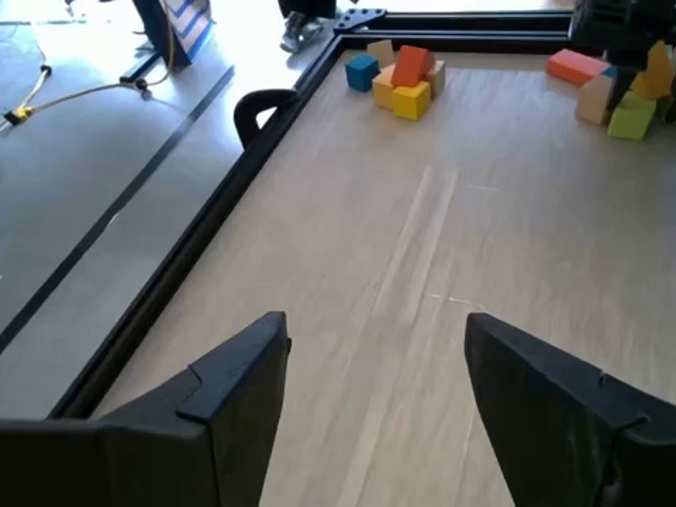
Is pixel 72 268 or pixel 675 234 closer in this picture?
pixel 675 234

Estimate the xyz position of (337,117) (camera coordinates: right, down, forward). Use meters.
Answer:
(-0.001, -0.159, 0.535)

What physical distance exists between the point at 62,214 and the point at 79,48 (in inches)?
70.99

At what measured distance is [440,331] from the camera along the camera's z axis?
34.2cm

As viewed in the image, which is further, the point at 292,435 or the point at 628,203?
the point at 628,203

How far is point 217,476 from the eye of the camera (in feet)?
0.204

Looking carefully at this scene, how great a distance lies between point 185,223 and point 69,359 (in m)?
0.654

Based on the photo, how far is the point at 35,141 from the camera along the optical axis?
246.3 centimetres

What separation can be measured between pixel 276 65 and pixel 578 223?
243.7 cm

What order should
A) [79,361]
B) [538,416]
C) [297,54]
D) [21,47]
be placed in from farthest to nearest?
[21,47] → [297,54] → [79,361] → [538,416]

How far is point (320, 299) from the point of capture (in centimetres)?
37.8

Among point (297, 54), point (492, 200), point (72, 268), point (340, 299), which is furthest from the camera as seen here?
point (297, 54)

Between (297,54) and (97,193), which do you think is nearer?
(97,193)

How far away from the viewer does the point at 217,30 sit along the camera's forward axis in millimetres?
2932

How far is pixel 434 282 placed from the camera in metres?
0.370

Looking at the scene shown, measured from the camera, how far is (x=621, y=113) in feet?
1.365

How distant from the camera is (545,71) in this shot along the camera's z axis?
0.521m

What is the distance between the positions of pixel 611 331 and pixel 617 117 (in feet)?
0.704

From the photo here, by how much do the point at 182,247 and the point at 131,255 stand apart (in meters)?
1.495

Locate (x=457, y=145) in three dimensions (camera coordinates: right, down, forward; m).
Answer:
(0.120, -0.109, 0.468)

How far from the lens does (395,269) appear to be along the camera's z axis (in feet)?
1.262

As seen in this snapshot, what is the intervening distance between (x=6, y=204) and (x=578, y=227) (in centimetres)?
251.7

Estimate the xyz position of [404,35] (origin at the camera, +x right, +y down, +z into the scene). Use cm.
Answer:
(8.7, -28.5, 60.0)
